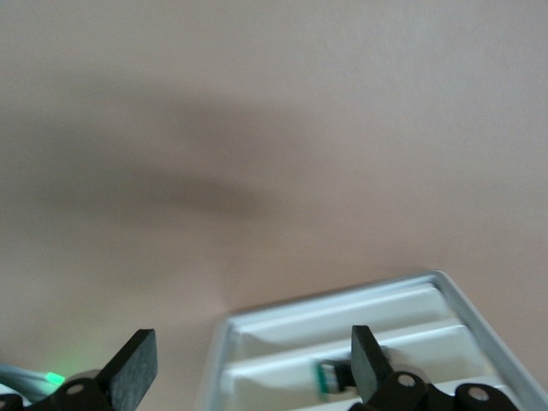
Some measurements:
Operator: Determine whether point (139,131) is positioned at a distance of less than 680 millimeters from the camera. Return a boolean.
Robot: True
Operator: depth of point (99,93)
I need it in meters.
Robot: 0.334 meters.
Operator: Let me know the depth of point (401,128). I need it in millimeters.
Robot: 338 millimeters.
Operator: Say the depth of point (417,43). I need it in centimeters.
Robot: 30.7 centimeters.
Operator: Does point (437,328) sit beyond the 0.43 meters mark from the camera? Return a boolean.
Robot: False
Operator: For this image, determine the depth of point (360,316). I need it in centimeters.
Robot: 38.8 centimeters.
